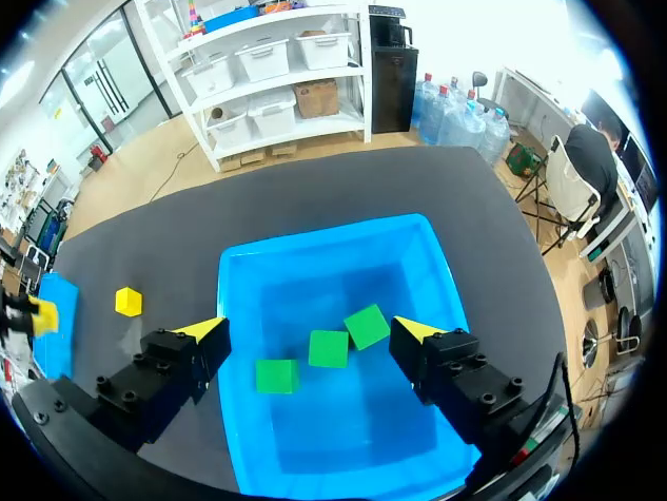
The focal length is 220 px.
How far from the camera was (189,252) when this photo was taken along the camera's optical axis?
0.826ft

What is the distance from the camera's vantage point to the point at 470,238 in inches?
9.26

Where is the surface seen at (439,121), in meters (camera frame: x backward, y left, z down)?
(-1.115, -0.685, -0.796)

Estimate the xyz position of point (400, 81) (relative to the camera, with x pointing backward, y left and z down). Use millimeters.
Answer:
(-1084, -457, -1076)

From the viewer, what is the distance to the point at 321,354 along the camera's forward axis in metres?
0.165

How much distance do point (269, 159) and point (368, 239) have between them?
4.742 feet

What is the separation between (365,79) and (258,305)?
1333mm

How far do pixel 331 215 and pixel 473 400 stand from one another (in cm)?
23.9

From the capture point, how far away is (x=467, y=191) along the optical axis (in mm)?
270

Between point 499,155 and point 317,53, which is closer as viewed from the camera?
point 317,53

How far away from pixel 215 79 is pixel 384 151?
1201mm

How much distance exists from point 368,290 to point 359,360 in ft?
0.219

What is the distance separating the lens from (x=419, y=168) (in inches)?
11.54

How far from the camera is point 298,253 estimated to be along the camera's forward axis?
6.68 inches

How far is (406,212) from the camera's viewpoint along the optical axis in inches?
10.14

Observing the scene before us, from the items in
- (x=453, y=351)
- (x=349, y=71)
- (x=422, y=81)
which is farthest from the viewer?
(x=422, y=81)

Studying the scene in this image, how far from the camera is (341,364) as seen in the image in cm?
16.1

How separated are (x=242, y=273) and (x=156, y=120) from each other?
385.3 cm

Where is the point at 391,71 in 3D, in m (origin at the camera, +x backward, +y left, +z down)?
(-1.016, -0.384, -1.102)

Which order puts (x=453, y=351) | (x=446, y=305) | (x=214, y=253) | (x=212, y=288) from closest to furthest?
(x=453, y=351) → (x=446, y=305) → (x=212, y=288) → (x=214, y=253)

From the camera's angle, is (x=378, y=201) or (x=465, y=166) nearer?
(x=378, y=201)

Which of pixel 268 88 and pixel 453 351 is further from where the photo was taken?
pixel 268 88

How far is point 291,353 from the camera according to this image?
18.8 centimetres
